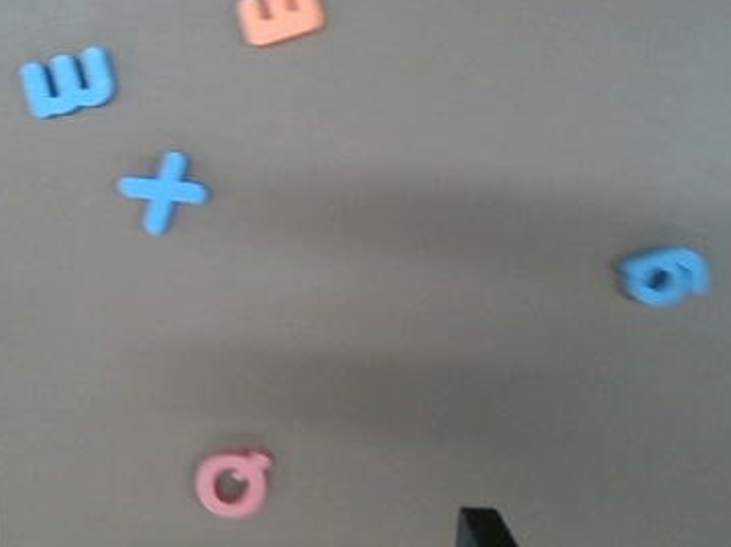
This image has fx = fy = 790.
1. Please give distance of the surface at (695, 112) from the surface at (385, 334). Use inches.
6.8 inches
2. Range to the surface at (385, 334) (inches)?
14.8 inches
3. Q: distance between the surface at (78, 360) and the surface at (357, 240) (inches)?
5.6 inches
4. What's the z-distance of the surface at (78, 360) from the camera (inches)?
14.2 inches
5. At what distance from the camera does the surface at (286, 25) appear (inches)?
13.1 inches
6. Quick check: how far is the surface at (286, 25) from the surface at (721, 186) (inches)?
8.3 inches
